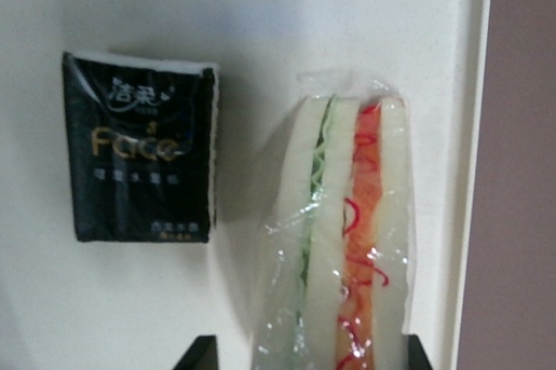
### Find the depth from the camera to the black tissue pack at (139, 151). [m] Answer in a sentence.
From the viewpoint of this photo, the black tissue pack at (139, 151) is 0.158m away.

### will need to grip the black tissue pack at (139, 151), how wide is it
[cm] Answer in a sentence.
The width across the black tissue pack at (139, 151) works out to 5.3cm.

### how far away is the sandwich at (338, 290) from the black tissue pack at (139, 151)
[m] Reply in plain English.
Straight-line distance, the black tissue pack at (139, 151) to the sandwich at (338, 290): 0.093m.

